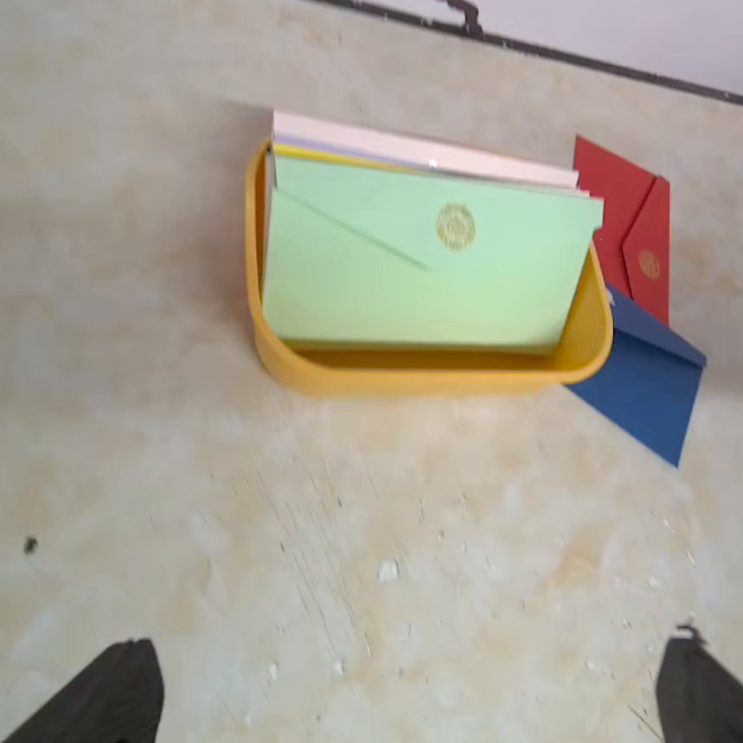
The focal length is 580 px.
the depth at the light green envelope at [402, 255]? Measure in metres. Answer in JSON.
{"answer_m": 0.358}
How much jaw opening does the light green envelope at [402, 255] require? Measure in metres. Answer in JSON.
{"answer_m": 0.104}
